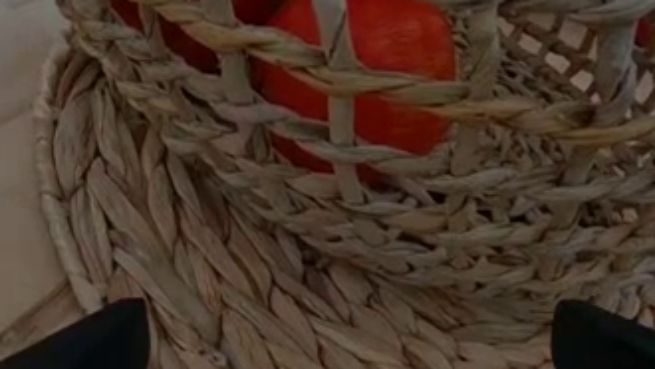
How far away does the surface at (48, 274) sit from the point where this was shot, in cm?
19.6 centimeters
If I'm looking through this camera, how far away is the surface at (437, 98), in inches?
5.8 inches
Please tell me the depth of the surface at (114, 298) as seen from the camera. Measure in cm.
19.3 centimeters
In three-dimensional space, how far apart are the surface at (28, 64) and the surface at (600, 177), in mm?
213 millimeters
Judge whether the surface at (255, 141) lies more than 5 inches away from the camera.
yes
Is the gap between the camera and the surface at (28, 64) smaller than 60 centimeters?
yes
